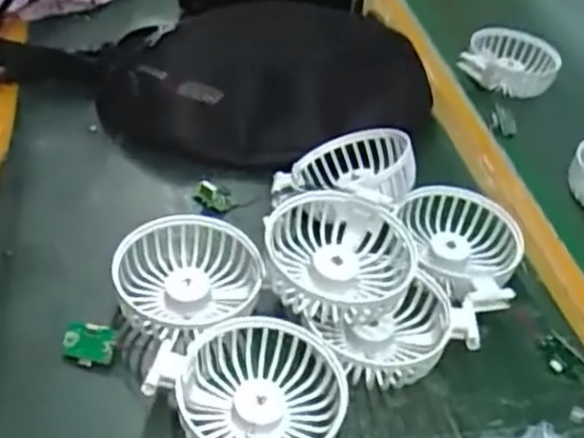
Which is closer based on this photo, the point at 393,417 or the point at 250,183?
the point at 393,417

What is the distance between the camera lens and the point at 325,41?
1.884 feet

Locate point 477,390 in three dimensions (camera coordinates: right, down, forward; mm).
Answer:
(112, 104, 423)

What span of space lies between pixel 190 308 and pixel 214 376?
49 mm

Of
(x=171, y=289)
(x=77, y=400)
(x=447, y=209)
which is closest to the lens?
(x=77, y=400)

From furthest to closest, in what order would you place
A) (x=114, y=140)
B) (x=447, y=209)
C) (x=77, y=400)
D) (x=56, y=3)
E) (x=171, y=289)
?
(x=56, y=3) → (x=114, y=140) → (x=447, y=209) → (x=171, y=289) → (x=77, y=400)

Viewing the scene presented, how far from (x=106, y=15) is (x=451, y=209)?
438 mm

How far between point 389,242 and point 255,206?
0.120m

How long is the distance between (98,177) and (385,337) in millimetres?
267

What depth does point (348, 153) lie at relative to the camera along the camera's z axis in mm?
545

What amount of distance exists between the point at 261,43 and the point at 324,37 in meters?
0.052

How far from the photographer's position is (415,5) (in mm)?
1680

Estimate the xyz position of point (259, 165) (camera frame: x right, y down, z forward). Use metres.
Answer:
(-0.026, -0.042, 0.548)

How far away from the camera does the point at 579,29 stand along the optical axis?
1.721m

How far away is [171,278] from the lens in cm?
44.1

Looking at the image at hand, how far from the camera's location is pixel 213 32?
1.900 feet

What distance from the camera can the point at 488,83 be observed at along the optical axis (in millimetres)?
689

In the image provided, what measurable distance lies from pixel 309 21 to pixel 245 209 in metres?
0.173

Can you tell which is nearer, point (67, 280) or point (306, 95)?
point (67, 280)

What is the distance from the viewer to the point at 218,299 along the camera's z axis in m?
0.450

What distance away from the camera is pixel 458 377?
429mm

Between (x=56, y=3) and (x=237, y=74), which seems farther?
(x=56, y=3)

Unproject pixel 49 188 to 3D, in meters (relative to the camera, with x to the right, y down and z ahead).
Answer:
(-0.194, -0.025, 0.552)
